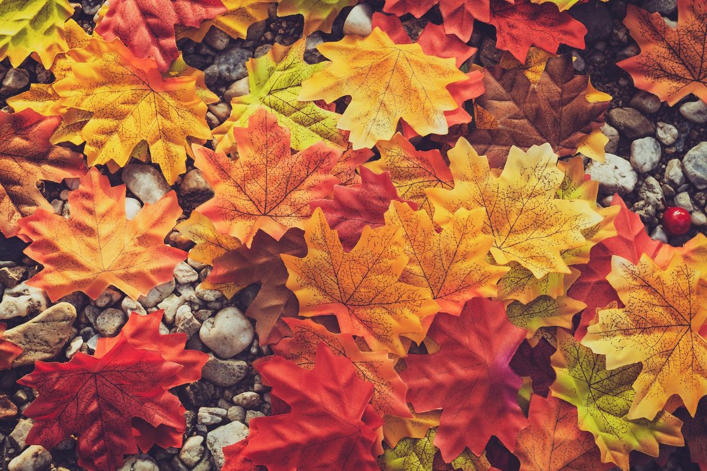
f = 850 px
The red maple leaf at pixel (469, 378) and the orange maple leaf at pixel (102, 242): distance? It's about 0.184 m.
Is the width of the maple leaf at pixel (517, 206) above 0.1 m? nope
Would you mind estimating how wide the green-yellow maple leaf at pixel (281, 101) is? roughly 0.068 m
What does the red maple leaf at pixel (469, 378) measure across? 0.073 m, roughly.
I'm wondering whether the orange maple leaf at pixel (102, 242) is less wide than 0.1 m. yep
